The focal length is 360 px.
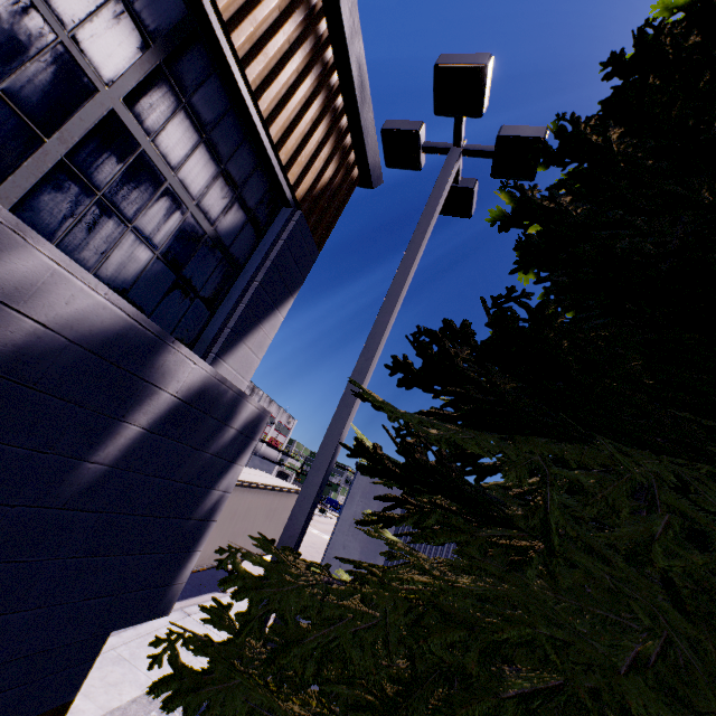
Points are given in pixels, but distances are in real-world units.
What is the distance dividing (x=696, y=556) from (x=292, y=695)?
2.48 m

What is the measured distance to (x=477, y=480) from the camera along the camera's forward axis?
3979 mm

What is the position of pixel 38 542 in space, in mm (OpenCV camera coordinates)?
(-1330, 766, 1490)

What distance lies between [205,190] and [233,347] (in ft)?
3.37

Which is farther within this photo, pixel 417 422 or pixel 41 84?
pixel 417 422

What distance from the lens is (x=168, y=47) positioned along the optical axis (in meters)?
1.76

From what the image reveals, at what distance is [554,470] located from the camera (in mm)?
2473

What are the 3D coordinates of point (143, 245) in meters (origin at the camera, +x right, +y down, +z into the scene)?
(-1.15, -0.60, 1.92)

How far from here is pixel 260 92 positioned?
2188 millimetres

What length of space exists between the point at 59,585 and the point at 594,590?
2.77 meters

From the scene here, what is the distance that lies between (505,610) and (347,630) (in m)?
1.23

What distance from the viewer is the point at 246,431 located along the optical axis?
8.79 ft

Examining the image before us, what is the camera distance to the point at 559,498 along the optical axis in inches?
112

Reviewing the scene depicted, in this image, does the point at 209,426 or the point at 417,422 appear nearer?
the point at 209,426

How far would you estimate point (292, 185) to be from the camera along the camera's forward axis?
2717 mm

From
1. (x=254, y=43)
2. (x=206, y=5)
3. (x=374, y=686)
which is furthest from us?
(x=374, y=686)

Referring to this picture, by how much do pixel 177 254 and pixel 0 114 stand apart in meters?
0.90

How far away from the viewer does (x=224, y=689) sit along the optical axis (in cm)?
223

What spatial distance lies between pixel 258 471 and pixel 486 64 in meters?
17.1

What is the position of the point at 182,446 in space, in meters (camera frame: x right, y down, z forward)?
(-1.03, 0.52, 2.11)

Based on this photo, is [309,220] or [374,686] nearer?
[374,686]

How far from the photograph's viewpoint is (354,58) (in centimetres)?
278

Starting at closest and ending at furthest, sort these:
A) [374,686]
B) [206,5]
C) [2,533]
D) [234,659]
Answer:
[2,533] → [206,5] → [374,686] → [234,659]
